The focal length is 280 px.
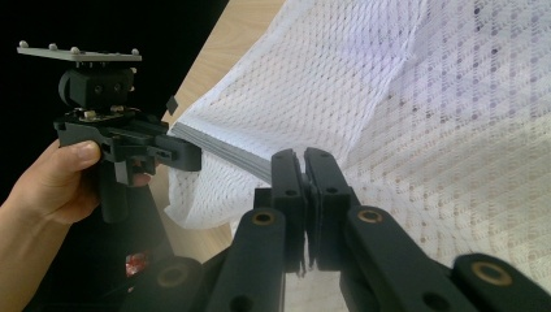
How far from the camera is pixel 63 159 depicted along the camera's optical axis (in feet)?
0.711

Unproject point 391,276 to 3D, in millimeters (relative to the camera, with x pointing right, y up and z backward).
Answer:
(22, -22, -52)

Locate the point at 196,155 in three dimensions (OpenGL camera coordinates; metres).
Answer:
(-0.057, 0.001, -0.209)

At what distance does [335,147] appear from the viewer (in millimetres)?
170

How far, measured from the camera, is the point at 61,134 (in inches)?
9.02

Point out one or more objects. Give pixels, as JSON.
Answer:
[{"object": "zipper", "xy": [221, 148]}]

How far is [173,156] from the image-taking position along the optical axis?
0.210 m

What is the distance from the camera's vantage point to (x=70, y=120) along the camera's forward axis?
231 mm

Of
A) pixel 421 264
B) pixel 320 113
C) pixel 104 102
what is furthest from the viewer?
pixel 104 102

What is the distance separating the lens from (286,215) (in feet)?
0.257

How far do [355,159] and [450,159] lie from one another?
4.6cm

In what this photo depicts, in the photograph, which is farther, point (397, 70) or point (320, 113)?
point (320, 113)

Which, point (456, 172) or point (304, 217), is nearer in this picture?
point (304, 217)

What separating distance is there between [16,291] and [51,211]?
10.4cm

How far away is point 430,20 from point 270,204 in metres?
0.125

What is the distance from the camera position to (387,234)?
63 millimetres

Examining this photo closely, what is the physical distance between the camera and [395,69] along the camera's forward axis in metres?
0.152

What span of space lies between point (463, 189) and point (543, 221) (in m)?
0.028
